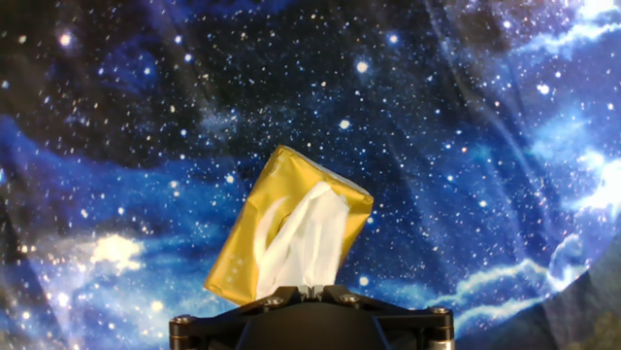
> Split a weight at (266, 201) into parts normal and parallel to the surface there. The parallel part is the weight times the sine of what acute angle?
~24 degrees
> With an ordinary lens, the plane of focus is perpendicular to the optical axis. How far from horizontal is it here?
~2 degrees
